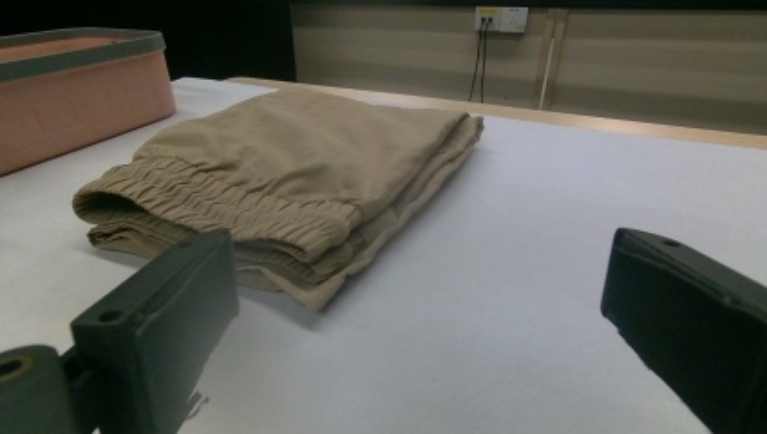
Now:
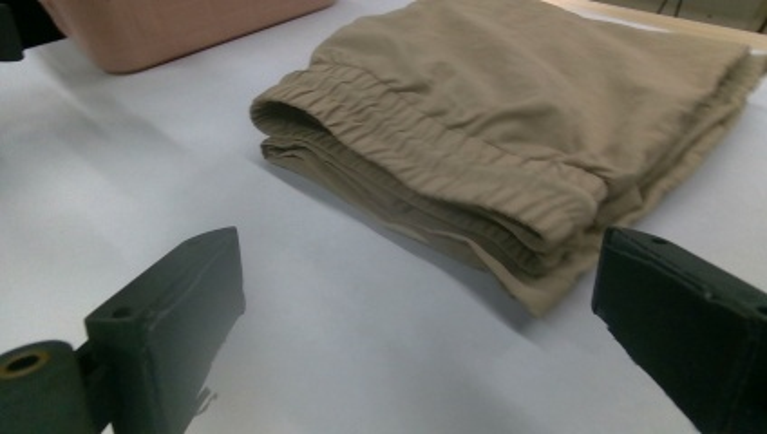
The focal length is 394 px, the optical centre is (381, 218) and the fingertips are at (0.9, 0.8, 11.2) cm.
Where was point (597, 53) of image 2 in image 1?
[375, 127]
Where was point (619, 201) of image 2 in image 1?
[378, 221]
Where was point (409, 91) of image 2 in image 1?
[218, 170]
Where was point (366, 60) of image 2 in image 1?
[181, 151]
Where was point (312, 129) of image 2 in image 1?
[135, 212]
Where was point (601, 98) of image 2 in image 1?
[373, 155]
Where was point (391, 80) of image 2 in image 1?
[201, 163]
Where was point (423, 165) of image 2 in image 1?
[226, 221]
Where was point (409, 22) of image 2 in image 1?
[227, 121]
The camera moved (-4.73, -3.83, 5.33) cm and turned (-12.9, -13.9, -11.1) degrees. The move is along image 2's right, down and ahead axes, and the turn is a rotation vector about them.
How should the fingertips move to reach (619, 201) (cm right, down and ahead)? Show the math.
In image 1: (378, 221)
Lens distortion: small
With the camera's turn undone = (378, 221) rotated by (12.9, 13.9, 11.1) degrees = (485, 139)
Disparity in x = 485 - 619 = -134 px
Pixels from centre = 485 - 381 = 104 px
Depth = (focal length * move right - pixels from centre * move ahead) / disparity = (394 * (-4.73) - 104 * 5.33) / (-134) = (-1863.62 - 554.32) / (-134) = -2417.94 / (-134) = 18.0 cm
Right of the camera = (x - centre x) * depth / focal length = (619 - 381) * 18.0 / 394 = 10.9 cm
Down from the camera = (y - centre y) * depth / focal length = (201 - 218) * 18.0 / 394 = -0.8 cm
Offset = (right, down, depth) - fingertips = (10.9, -0.8, 18.0) - (0.9, 0.8, 11.2) = (10.0, -1.6, 6.8) cm
Between the fingers? no
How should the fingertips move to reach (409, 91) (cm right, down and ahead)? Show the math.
In image 1: (218, 170)
Lens distortion: small
With the camera's turn undone = (218, 170) rotated by (12.9, 13.9, 11.1) degrees = (336, 60)
Disparity in x = 336 - 409 = -73 px
Pixels from centre = 336 - 381 = -45 px
Depth = (focal length * move right - pixels from centre * move ahead) / disparity = (394 * (-4.73) - (-45) * 5.33) / (-73) = (-1863.62 - (-239.85)) / (-73) = -1623.77 / (-73) = 22.2 cm
Right of the camera = (x - centre x) * depth / focal length = (409 - 381) * 22.2 / 394 = 1.6 cm
Down from the camera = (y - centre y) * depth / focal length = (91 - 218) * 22.2 / 394 = -7.2 cm
Offset = (right, down, depth) - fingertips = (1.6, -7.2, 22.2) - (0.9, 0.8, 11.2) = (0.7, -8.0, 11.0) cm
Between the fingers? no
